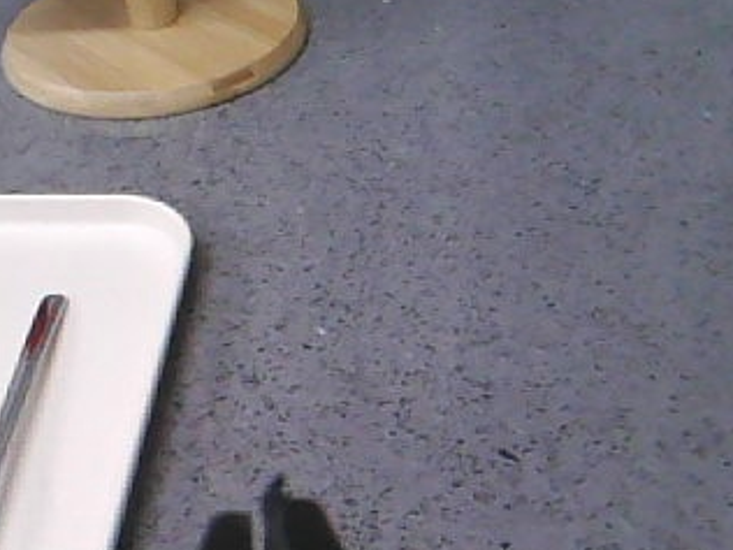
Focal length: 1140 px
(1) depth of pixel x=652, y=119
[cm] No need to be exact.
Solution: Depth: 49 cm.
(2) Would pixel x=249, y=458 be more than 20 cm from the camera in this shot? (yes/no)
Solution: Yes.
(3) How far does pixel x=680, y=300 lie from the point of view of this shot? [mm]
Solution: Depth: 403 mm.
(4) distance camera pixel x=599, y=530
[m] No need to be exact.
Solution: Close to 0.33 m.
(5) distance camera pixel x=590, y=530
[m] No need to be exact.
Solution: Roughly 0.33 m from the viewpoint.
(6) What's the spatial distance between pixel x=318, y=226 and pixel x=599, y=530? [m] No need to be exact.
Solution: About 0.17 m.
